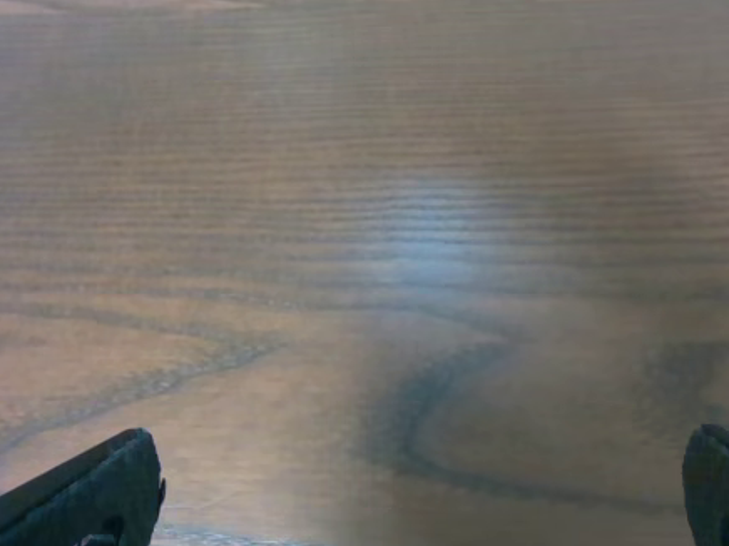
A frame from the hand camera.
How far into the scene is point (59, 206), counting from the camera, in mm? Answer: 233
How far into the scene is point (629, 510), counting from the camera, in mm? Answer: 157
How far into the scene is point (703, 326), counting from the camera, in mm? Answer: 179
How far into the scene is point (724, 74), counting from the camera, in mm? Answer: 227
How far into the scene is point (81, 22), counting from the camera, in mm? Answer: 284
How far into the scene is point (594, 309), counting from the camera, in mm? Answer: 186
